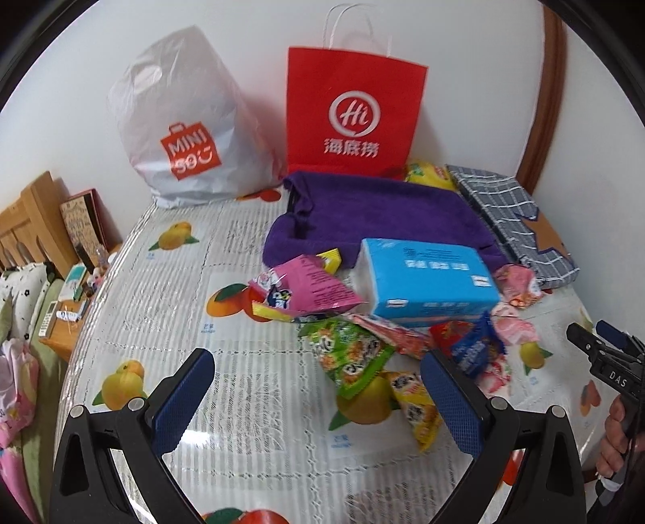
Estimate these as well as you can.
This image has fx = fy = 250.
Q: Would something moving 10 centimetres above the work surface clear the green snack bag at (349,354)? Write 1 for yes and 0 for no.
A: 1
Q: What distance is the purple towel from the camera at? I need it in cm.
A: Looks like 39.1 centimetres.
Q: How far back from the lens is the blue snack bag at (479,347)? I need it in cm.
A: The depth is 19.1 centimetres.
